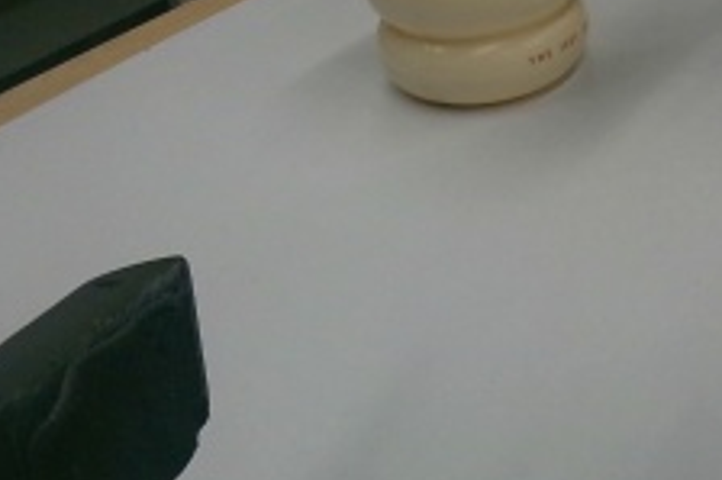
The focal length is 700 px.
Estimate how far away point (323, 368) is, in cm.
22.7
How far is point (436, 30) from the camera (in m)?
0.303
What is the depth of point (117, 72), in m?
0.419
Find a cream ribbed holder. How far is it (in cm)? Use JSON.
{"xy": [475, 1], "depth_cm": 29.0}
